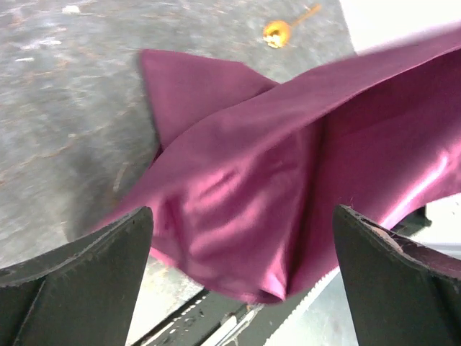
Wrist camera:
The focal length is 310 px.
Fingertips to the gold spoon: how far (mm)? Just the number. 449
